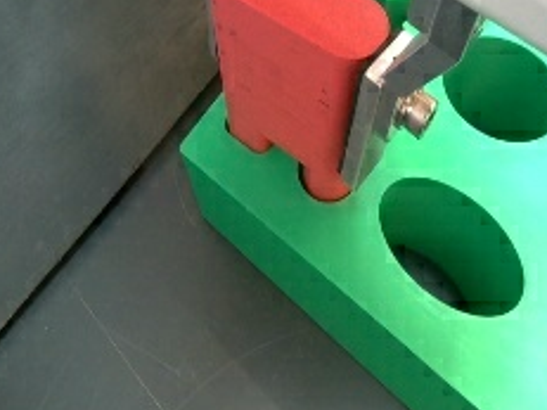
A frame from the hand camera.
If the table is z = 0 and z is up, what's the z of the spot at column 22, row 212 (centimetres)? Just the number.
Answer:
2.8
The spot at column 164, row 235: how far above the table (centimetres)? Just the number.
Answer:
0.0
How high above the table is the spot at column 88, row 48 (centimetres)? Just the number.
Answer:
5.1
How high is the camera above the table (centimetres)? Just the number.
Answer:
18.6
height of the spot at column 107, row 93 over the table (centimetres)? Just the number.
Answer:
3.5
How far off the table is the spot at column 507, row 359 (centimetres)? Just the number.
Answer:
4.7
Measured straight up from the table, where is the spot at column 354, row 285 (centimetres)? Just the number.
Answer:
4.9
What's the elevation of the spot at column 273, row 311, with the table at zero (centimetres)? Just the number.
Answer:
0.0
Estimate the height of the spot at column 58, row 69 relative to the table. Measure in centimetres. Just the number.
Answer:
5.3
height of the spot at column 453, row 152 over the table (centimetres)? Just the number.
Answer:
4.9
